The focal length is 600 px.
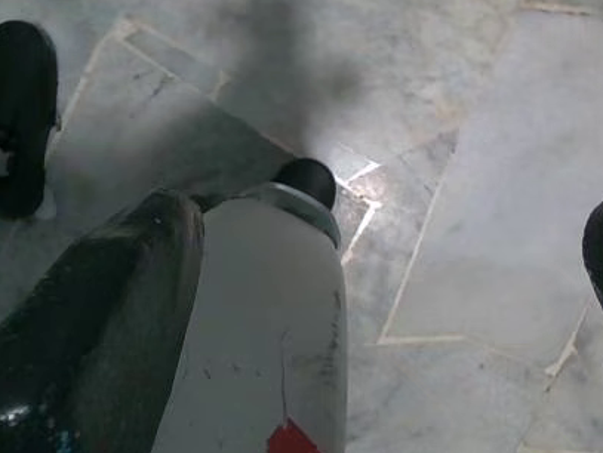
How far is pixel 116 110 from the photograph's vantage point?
620mm

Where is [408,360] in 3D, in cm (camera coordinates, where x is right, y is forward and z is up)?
(11.5, 65.6, -14.3)

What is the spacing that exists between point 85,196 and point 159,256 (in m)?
0.593

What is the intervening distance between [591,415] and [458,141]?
1.106ft

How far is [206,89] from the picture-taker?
612mm

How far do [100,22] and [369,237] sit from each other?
1.148ft

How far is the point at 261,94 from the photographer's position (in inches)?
24.06

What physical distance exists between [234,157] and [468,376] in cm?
34.3

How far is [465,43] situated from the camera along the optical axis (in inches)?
23.40

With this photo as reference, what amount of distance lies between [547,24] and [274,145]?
0.306 m

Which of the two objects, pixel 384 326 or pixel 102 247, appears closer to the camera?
pixel 102 247

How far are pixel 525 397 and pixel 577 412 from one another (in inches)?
2.41

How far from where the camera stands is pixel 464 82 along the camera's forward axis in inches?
23.70

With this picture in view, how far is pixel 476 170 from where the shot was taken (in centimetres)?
61.8

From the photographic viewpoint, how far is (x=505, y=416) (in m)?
0.662

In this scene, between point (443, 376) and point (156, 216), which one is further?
point (443, 376)

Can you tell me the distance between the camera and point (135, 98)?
61.7 centimetres

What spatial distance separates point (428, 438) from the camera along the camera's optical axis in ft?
2.195

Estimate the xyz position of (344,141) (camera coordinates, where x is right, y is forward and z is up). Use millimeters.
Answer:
(44, 618, 88)

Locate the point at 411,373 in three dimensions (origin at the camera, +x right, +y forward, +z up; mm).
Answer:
(118, 658, -158)

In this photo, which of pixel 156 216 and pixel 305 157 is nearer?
pixel 156 216
